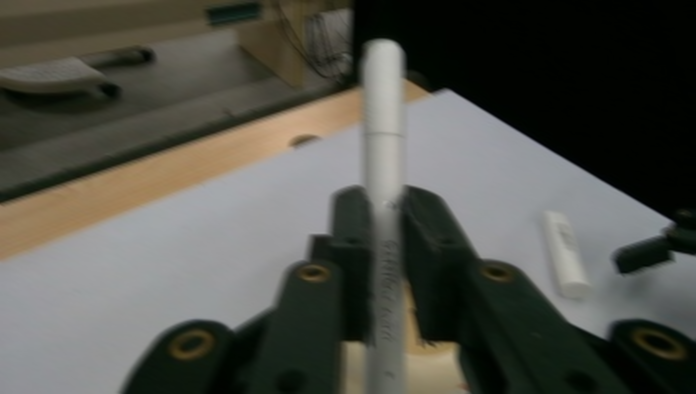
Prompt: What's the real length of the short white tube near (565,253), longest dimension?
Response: 88 mm

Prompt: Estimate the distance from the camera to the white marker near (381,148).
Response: 90 mm

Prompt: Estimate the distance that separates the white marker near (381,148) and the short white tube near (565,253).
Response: 308 mm

